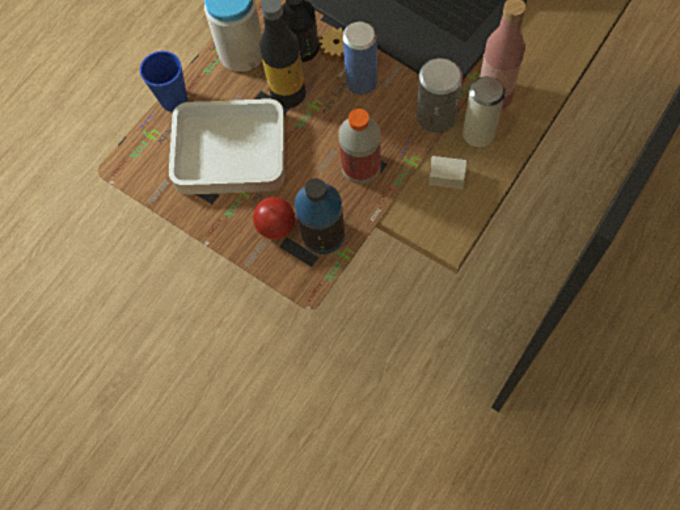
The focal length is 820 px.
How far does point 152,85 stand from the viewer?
51.45 inches

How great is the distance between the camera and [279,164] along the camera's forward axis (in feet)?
4.287

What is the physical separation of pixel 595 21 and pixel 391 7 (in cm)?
36.1

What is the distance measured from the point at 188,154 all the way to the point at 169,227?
26.77 inches

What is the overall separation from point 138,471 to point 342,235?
0.852 m

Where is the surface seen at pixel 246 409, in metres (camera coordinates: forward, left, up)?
(1.833, 0.207, -0.344)

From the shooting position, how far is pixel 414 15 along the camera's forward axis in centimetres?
143.1

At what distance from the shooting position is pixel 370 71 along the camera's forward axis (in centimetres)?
132.8

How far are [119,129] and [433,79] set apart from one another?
1124mm

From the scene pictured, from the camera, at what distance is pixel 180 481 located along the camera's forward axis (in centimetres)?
178.2

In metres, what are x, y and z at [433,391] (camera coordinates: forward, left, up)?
(1.827, -0.208, -0.305)

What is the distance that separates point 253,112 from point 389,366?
73.3 cm

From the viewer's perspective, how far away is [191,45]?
2.210 metres

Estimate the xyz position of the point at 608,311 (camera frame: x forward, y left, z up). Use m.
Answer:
(1.876, -0.622, -0.131)

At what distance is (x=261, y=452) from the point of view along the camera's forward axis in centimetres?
179.6

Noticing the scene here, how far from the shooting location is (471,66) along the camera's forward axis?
1.386 m

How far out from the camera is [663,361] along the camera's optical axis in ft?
5.991
